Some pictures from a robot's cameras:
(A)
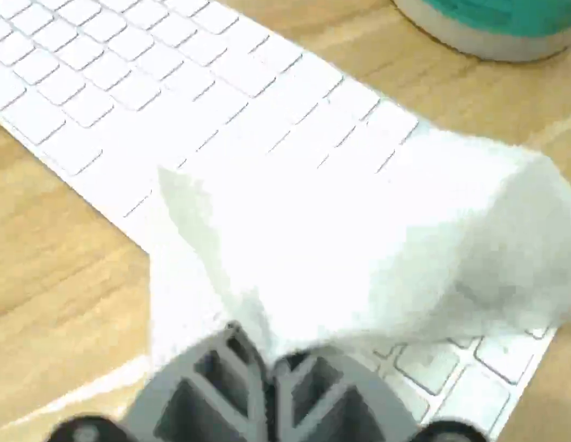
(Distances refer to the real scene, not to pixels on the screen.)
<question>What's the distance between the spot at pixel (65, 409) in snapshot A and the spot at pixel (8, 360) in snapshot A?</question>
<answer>2.6 centimetres</answer>
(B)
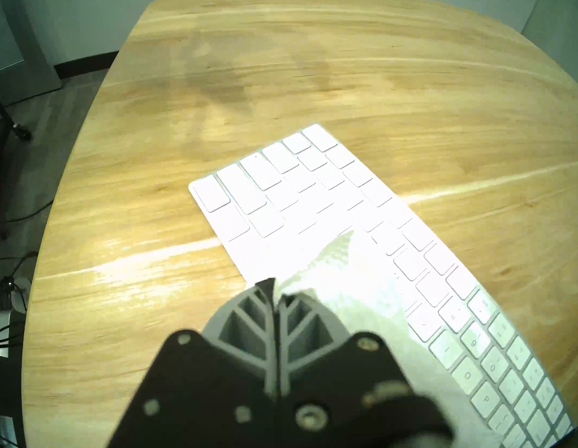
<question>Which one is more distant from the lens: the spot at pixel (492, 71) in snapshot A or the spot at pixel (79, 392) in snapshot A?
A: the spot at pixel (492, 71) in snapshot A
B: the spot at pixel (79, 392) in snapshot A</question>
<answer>A</answer>
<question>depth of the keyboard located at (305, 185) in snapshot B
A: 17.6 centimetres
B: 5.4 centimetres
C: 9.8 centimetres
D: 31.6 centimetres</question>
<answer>A</answer>
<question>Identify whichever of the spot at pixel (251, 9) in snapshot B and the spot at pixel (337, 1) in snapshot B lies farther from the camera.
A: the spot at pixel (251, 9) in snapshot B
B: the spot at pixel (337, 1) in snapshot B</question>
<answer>B</answer>
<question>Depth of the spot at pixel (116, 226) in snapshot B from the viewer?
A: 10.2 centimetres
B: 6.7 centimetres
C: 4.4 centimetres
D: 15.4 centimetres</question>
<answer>D</answer>
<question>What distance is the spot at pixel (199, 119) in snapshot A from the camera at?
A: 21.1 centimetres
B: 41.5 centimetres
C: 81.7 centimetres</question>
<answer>A</answer>
